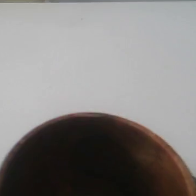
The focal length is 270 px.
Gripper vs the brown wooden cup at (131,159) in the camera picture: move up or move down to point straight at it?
up
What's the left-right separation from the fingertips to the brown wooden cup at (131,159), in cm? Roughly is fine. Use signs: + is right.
+2
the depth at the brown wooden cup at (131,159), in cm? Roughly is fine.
11
